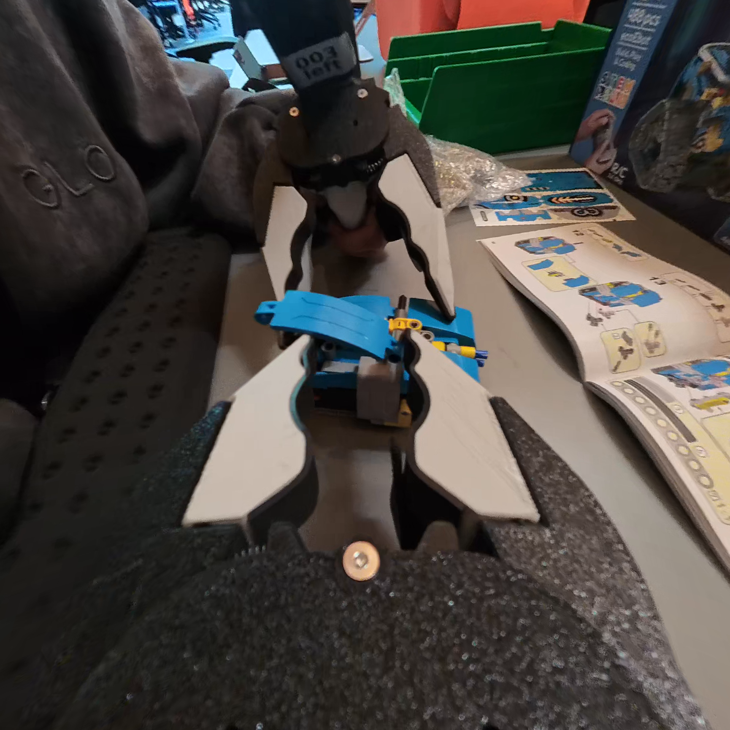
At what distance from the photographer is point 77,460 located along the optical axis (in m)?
0.17

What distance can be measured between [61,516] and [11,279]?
0.15 metres

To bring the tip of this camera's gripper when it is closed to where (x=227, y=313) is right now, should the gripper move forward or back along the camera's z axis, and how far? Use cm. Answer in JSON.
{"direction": "forward", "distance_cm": 11.8}

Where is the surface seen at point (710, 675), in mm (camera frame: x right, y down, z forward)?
(144, 130, 128)

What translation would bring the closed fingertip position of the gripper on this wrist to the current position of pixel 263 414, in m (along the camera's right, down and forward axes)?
(-0.028, 0.029, -0.065)

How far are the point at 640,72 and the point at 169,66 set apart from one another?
0.46 m

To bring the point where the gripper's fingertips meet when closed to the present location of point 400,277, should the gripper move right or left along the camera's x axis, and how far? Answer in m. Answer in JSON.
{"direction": "right", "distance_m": 0.035}

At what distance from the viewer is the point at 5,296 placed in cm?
19.3

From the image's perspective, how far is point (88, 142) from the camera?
0.23 meters

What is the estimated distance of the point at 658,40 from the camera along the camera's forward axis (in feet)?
0.96

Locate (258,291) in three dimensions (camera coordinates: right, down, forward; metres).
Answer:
(-0.100, -0.069, 0.287)

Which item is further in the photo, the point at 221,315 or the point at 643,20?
the point at 643,20

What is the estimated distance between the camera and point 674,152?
306mm

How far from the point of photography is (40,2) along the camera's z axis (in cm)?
20.6

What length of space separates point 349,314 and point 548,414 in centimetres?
15.2

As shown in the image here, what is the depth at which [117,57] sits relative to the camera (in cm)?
24.0

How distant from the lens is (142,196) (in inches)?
10.95

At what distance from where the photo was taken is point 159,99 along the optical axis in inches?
10.90

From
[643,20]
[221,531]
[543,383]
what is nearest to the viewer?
[221,531]

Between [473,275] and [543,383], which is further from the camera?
[473,275]

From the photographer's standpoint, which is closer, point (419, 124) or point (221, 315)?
point (221, 315)

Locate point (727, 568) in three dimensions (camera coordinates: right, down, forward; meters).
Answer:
(0.174, 0.097, 0.147)

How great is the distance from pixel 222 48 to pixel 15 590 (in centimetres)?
158.8

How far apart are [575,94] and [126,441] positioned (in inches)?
24.13

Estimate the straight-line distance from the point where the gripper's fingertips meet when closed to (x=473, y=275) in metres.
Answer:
0.18

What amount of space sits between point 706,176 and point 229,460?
17.98 inches

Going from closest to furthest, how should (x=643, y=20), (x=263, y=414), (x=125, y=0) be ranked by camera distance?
(x=263, y=414) → (x=125, y=0) → (x=643, y=20)
